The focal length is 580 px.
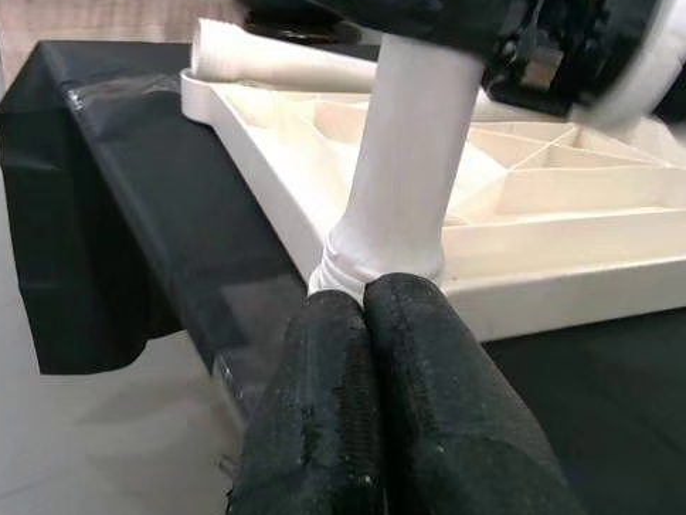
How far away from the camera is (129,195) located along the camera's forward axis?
14.97 inches

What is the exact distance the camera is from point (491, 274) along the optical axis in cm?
26.3

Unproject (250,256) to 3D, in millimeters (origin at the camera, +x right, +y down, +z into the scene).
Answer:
(-52, -1, 327)

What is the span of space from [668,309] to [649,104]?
0.618 ft

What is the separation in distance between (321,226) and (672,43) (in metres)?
0.163

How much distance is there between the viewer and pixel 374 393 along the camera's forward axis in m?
0.072

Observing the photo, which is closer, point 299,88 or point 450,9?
point 450,9

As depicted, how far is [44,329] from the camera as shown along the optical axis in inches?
33.72

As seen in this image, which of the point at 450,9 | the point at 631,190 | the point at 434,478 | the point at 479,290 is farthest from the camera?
the point at 631,190

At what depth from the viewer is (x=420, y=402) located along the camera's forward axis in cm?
6.6

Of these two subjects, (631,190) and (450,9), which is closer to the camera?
(450,9)

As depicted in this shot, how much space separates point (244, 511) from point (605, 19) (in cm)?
16.3

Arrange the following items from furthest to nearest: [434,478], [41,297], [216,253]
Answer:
[41,297] → [216,253] → [434,478]

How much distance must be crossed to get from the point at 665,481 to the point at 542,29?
17.8 cm

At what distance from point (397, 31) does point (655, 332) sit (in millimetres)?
228

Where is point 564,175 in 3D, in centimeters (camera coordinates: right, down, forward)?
(14.9, -5.6, 38.9)

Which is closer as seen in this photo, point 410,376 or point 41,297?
point 410,376

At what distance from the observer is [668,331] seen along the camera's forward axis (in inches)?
12.22

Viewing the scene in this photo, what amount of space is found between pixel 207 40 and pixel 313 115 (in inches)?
4.09

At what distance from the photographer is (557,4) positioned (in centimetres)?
16.4

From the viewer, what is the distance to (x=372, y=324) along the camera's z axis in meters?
0.086

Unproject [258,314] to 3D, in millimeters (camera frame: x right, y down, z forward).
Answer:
(-40, 27, 279)

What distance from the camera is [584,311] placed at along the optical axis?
0.291 metres
